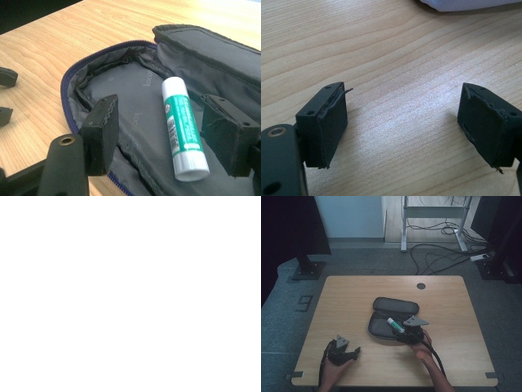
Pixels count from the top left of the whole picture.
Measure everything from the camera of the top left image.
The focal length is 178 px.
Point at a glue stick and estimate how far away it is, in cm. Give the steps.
Position in the image: (181, 131)
Opposite edges: (168, 133), (197, 125)
Span in pixels = √((197 − 168)² + (133 − 125)²) = 30 px
Physical span ≈ 2.5 cm
Depth = focal length × physical span ÷ span in pixels = 178 × 2.5 ÷ 30 = 14.8 cm
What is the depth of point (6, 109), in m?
0.191
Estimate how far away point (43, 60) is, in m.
0.282
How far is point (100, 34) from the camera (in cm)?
32.3
